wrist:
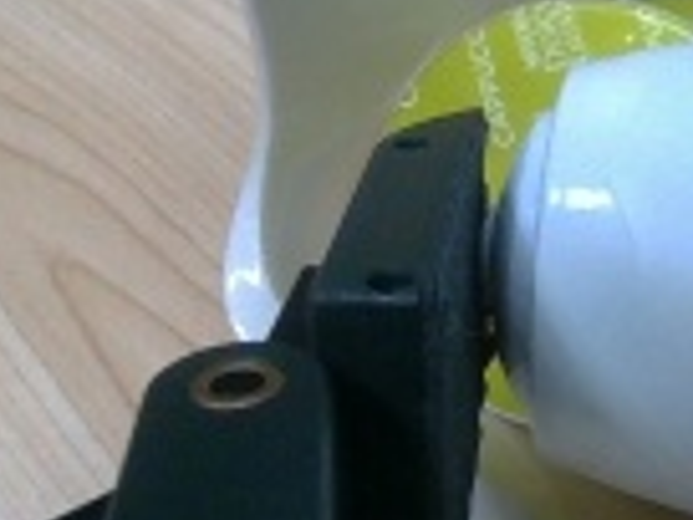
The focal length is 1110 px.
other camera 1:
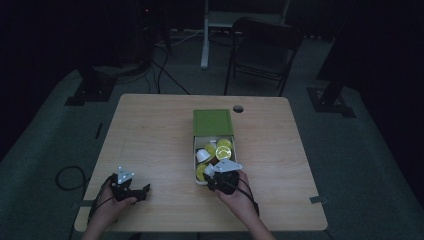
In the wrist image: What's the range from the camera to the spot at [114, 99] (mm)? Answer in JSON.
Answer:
{"value_mm": 215}
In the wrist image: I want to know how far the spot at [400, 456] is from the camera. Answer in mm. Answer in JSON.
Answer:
{"value_mm": 77}
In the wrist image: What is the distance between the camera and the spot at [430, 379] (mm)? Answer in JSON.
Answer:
{"value_mm": 76}
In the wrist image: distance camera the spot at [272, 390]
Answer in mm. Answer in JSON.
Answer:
{"value_mm": 73}
